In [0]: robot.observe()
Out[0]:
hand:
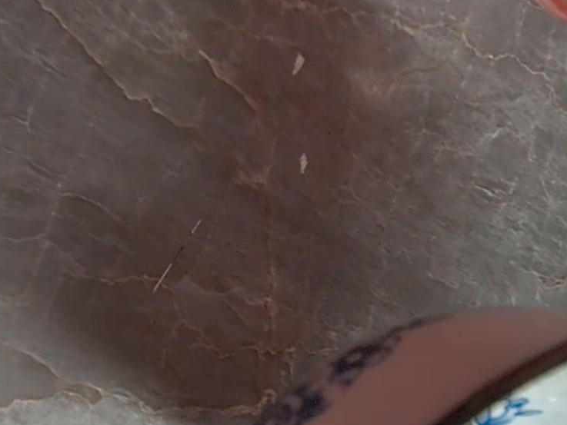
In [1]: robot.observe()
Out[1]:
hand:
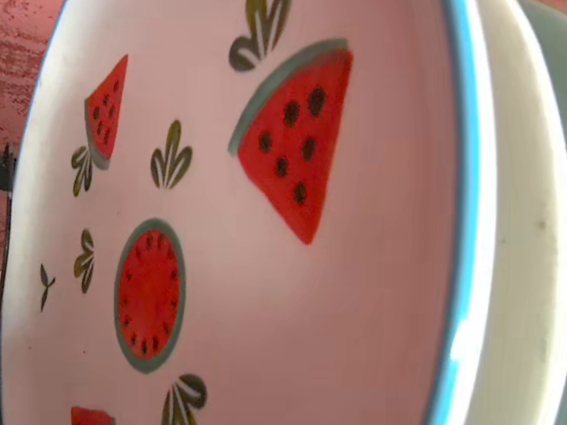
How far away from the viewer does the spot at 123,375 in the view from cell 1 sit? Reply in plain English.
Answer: I'd say 14.2 cm.
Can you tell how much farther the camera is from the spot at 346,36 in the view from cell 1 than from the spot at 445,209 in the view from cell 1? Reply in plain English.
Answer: The gap is 2.5 cm.
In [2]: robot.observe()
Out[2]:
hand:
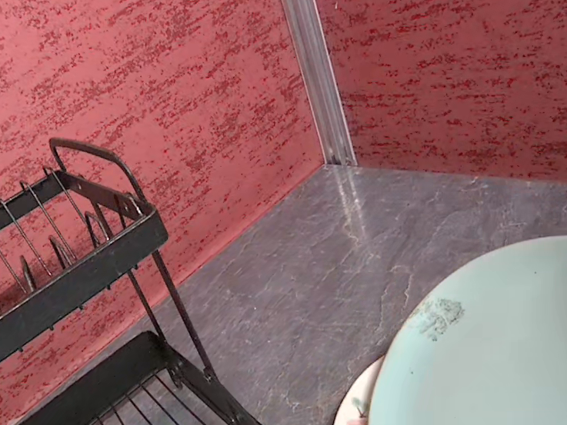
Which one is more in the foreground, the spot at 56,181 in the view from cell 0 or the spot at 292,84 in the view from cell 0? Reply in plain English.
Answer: Should be the spot at 56,181 in the view from cell 0.
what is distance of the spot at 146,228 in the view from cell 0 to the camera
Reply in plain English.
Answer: Its depth is about 15.2 cm.
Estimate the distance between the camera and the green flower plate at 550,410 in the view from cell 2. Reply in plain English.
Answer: That's 31.6 cm.
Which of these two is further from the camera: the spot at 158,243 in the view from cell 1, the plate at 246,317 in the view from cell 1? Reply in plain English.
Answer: I think the spot at 158,243 in the view from cell 1.
